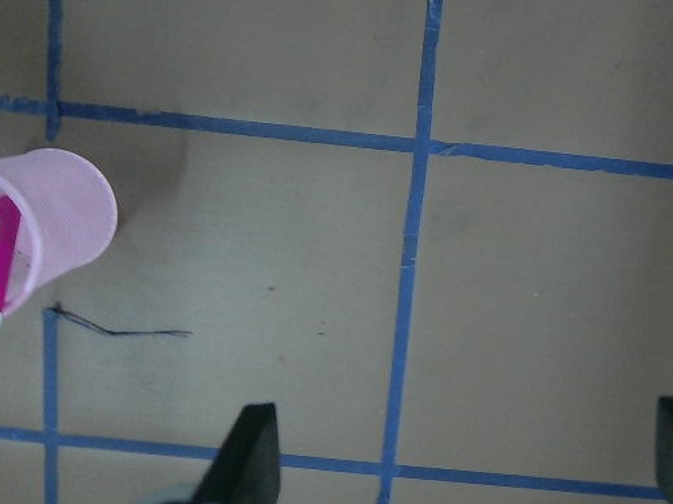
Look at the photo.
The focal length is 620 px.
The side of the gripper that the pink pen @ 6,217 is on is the left.
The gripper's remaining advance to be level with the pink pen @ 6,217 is 207 mm.
